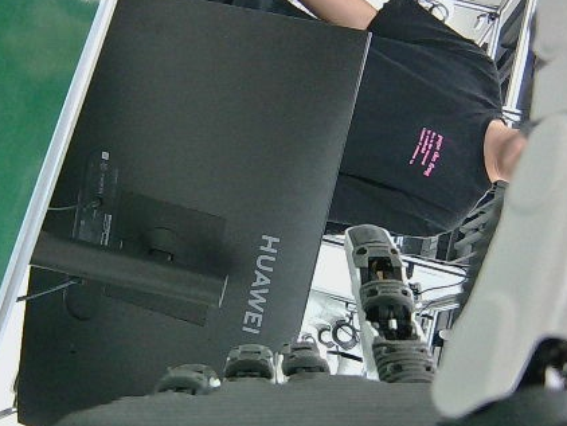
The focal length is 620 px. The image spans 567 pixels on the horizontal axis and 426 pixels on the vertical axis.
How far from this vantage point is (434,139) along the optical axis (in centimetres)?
132.9

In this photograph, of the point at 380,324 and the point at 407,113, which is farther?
the point at 407,113

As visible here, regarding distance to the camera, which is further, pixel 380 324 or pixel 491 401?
pixel 380 324

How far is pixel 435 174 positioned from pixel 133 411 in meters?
1.289

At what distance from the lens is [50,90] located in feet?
0.836

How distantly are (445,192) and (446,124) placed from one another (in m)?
0.145

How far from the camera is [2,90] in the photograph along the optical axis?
21.8 cm

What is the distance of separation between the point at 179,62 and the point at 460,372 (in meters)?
0.593

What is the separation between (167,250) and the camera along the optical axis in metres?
0.657

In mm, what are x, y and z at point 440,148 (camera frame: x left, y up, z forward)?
(-330, 136, 1329)

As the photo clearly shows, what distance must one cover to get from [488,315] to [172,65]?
59.5cm

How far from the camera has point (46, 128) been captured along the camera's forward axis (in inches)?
10.19

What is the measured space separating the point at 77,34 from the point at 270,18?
1.201 ft

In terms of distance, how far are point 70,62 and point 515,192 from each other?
23.1 cm

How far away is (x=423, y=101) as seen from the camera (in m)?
1.340

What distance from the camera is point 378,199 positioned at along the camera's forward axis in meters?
1.328

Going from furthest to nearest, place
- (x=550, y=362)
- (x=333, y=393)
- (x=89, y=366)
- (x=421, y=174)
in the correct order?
1. (x=421, y=174)
2. (x=89, y=366)
3. (x=333, y=393)
4. (x=550, y=362)

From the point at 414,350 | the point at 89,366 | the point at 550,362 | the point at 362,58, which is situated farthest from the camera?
the point at 89,366

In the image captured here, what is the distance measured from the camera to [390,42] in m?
1.378

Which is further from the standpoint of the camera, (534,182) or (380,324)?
(380,324)

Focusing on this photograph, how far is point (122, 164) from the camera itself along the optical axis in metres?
0.655

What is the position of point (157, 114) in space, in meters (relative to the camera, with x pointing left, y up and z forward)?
(0.129, 0.101, 0.640)

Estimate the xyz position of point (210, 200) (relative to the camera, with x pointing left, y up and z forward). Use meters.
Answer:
(0.075, 0.012, 0.639)
